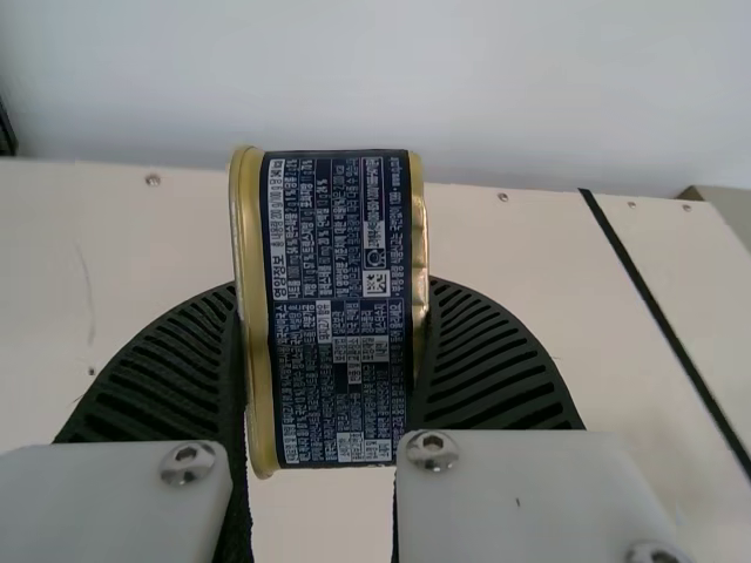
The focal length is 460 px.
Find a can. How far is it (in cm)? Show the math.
Position in the image: (330, 223)
Edges: (323, 151), (348, 466)
Size in the image = √((348 − 323)² + (466 − 151)²) = 316 px
Real size ≈ 8.0 cm
Depth = focal length × real size / size in the image = 460 × 8.0 / 316 = 11.6 cm
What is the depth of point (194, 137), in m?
0.530
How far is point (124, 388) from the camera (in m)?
0.087
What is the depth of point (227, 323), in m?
0.108
